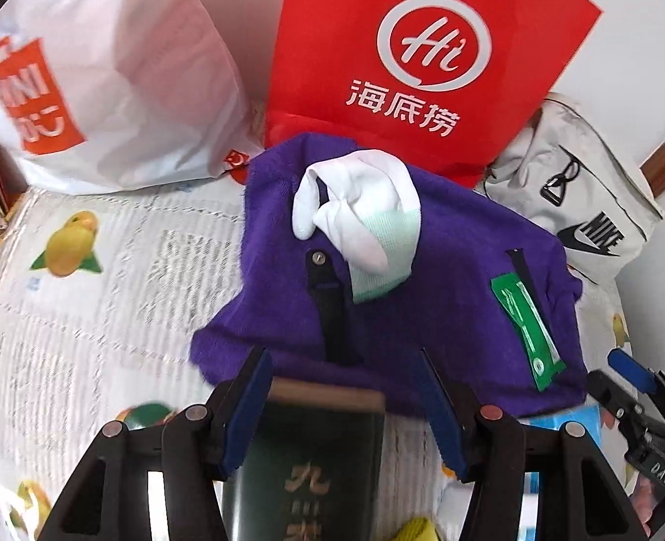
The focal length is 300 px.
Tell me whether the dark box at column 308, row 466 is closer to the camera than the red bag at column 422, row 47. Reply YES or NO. YES
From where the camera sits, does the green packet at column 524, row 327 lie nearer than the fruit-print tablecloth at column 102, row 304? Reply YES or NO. NO
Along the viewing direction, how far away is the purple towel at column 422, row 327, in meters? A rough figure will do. 0.24 m
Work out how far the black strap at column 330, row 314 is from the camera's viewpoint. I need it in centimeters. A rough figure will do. 22 cm
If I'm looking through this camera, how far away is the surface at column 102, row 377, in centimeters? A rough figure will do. 16 cm
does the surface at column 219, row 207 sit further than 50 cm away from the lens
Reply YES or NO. NO
